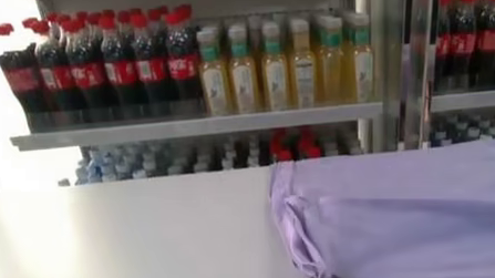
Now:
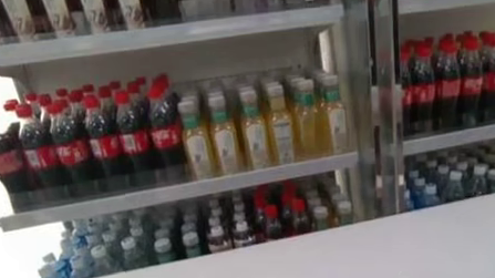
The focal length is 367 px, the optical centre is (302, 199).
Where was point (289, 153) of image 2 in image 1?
[309, 97]
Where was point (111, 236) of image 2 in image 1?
[124, 167]
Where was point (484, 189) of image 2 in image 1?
out of view
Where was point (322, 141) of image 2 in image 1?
[346, 87]
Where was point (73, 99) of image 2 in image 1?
[92, 21]
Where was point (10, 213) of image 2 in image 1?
[26, 133]
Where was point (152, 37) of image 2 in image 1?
out of view
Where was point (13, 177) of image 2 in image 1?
[30, 96]
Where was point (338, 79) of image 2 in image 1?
[369, 21]
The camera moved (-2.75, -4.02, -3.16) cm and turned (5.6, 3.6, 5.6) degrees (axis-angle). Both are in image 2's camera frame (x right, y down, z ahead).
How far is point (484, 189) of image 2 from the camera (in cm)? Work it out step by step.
In image 1: out of view, so can't triangulate
Estimated depth ~ 110.0 cm
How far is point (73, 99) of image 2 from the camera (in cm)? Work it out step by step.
In image 1: (92, 21)
Lens distortion: small
With the camera's turn undone = (92, 21) rotated by (-5.6, -3.6, -5.6) degrees = (54, 79)
Shift in y = 79 - 99 = -20 px
Pixels from centre = 79 - 199 = -120 px
Depth = (focal length * move down - pixels from centre * move ahead) / shift = (367 * (-4.02) - (-120) * (-3.16)) / (-20) = (-1475.34 - 379.2) / (-20) = -1854.54 / (-20) = 92.7 cm
